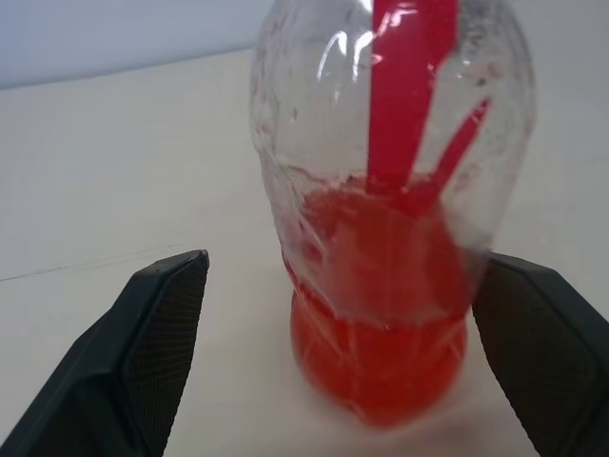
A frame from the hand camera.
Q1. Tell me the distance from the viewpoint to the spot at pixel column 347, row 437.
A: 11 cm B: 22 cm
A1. A

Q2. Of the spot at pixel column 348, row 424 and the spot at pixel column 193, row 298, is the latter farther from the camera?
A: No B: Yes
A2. A

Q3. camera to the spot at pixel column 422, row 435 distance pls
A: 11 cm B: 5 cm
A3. A

